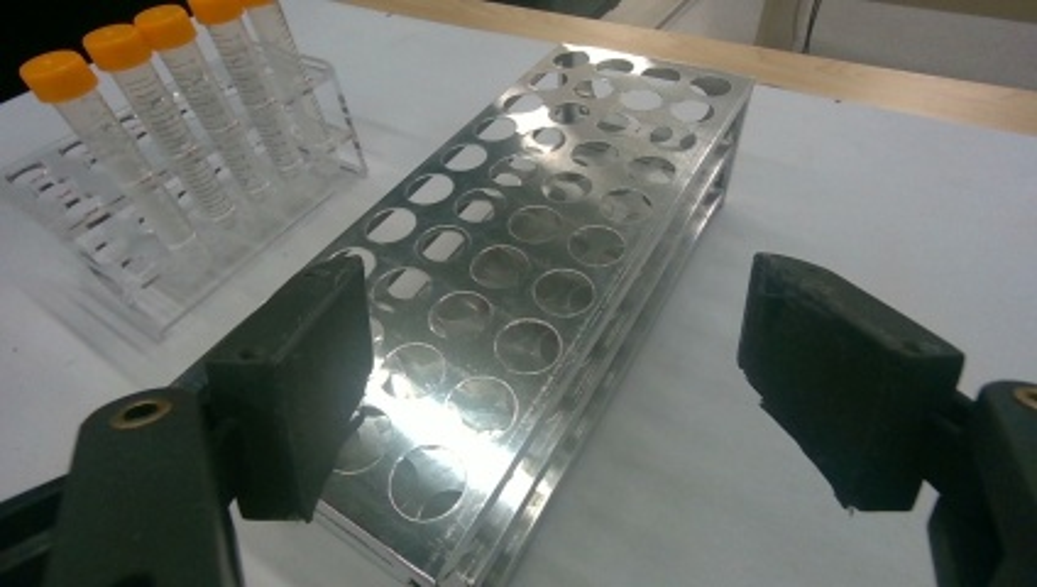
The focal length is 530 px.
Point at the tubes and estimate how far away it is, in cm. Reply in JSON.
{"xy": [160, 123], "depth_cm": 23.6}
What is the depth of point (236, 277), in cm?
29.1
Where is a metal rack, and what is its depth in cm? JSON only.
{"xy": [539, 262], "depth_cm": 17.6}
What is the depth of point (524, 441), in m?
0.137
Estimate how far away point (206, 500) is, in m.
0.053
